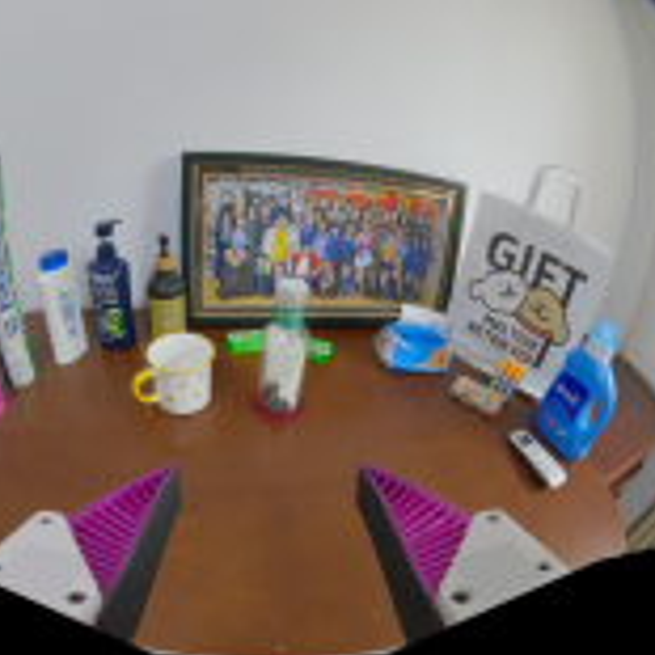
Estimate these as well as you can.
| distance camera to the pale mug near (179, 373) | 18.0 inches |
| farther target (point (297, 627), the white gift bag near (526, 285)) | the white gift bag near (526, 285) |
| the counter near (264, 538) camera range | 14.3 inches |
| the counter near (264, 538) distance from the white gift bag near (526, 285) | 24.2 inches |
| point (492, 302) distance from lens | 27.2 inches |
